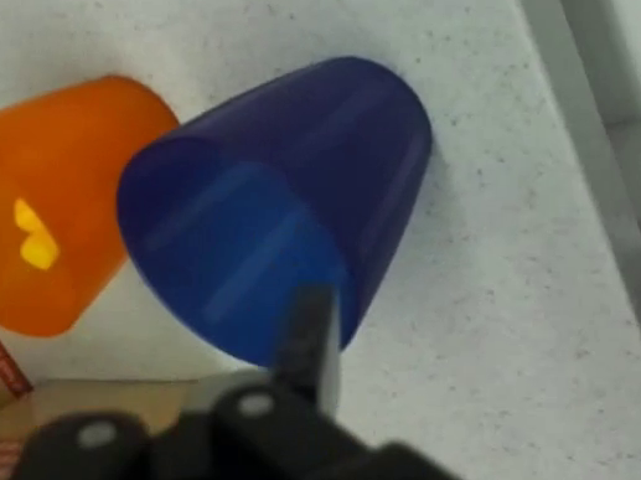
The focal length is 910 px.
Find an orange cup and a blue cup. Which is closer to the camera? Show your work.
Orange cup: pixel (14, 257), depth ≈ 33.0 cm
Blue cup: pixel (289, 161), depth ≈ 22.0 cm
Compare the depths: 22.0 < 33.0
Closer: blue cup
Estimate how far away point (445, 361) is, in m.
0.350
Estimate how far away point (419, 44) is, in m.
0.275
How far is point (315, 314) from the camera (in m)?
0.142
